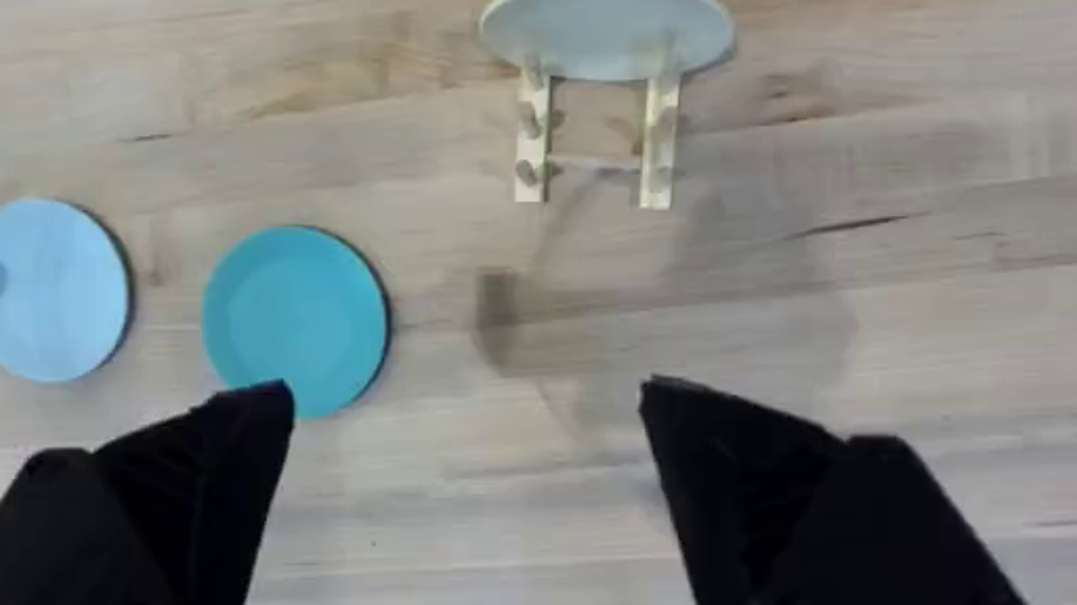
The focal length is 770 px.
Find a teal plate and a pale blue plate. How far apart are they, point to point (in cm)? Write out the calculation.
Teal plate: at (297, 318), depth ≈ 45.9 cm
Pale blue plate: at (47, 288), depth ≈ 48.7 cm
Gap in the image plane ≈ 16.6 cm
Depth gap = 48.7 - 45.9 = 2.8 cm
Straight-line distance = √(gap in the image plane² + depth gap²) = √(16.6² + 2.8²) = 16.8 cm
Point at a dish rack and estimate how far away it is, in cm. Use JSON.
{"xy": [586, 135], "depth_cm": 42.3}
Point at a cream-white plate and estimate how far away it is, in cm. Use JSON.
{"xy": [599, 19], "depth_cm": 33.8}
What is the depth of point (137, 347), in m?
0.485
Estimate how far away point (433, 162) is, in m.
0.439
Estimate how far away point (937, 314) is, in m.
0.404
